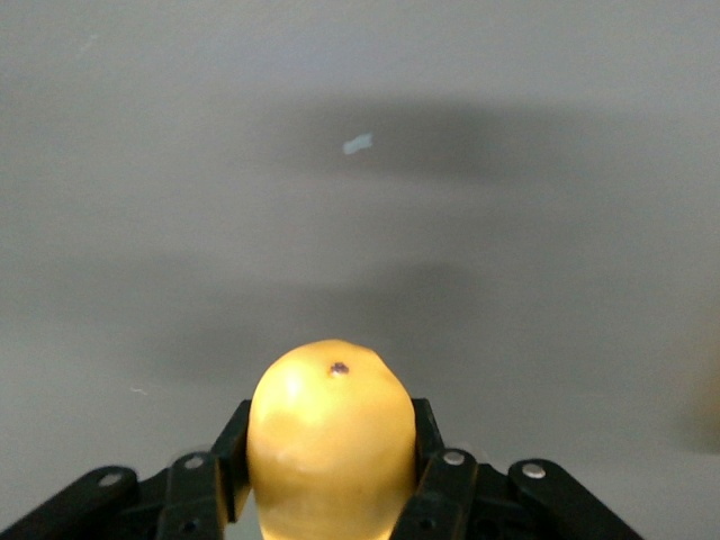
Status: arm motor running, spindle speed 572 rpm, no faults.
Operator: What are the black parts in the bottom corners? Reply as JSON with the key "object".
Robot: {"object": "gripper fingers"}
Operator: I need to know: is the spot at (330, 434) over 6.1 cm from the camera?
Robot: yes
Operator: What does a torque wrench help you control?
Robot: It helps you control how tightly a bolt or nut is turned.
Operator: Which has the lower depth value, the spot at (640, 25) or the spot at (551, 480)?
Robot: the spot at (551, 480)
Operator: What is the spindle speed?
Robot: 572 rpm
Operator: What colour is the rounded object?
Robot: The rounded object is yellow.
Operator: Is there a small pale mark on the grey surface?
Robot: Yes, there is a small pale mark on the grey surface.
